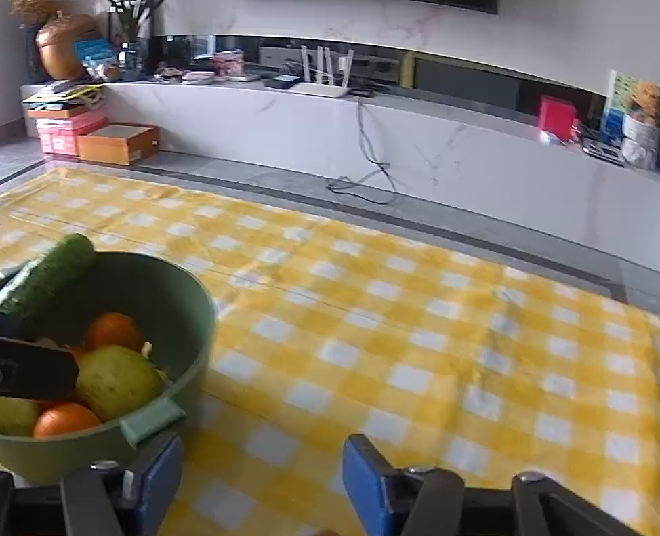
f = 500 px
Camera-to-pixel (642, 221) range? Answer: 1.48 m
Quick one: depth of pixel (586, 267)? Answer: 1.48 m
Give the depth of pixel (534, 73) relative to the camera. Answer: 1.64 m
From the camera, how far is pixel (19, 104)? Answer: 2.38 m
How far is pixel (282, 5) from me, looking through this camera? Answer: 1.85 m
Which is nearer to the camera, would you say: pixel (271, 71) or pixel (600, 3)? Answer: pixel (600, 3)
